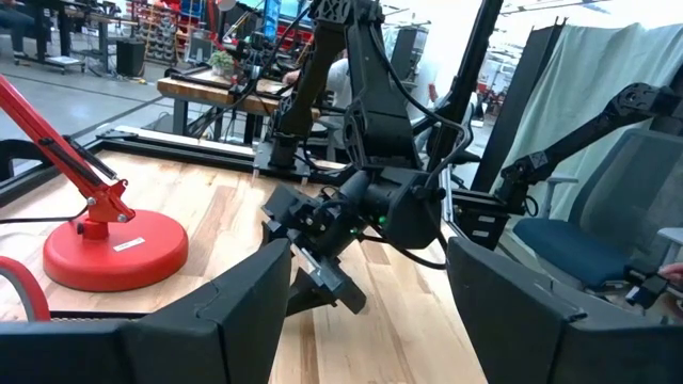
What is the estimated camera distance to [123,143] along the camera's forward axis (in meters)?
0.720

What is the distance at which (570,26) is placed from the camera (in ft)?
8.171

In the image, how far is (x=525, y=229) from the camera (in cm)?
166.2

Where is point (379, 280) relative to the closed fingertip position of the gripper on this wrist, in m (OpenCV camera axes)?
(0.042, 0.105, 0.393)

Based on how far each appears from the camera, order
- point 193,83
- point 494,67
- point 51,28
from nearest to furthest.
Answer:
point 193,83 < point 494,67 < point 51,28

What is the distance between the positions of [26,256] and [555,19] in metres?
3.348

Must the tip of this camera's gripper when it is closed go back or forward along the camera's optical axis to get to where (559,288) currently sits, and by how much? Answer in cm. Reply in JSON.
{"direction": "back", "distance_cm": 3.9}

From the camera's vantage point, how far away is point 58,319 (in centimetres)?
32.4

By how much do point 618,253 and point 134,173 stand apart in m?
1.948

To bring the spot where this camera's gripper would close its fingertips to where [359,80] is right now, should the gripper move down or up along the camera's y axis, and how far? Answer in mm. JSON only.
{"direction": "up", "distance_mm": 154}

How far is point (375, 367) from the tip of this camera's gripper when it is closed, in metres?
0.295

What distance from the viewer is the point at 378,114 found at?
385 mm

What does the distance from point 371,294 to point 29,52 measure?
18.711ft

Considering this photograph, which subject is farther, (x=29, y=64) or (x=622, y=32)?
(x=29, y=64)

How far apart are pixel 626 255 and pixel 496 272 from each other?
2010mm

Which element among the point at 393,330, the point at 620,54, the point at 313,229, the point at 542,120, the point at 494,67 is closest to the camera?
the point at 313,229

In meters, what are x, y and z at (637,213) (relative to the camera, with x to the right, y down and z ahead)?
(1.448, 0.094, 1.683)

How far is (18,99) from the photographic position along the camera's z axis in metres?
0.356

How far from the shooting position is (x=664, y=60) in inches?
73.39

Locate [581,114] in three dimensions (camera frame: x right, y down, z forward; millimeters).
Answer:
(1645, -556, 2371)

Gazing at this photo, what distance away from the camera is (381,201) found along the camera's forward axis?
336 mm

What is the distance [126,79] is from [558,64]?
496.7 centimetres

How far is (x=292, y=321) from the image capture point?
1.277ft

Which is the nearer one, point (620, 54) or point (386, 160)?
point (386, 160)

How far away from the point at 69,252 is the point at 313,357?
289 mm

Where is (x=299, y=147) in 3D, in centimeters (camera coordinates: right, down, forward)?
(-10.9, -11.6, 85.2)
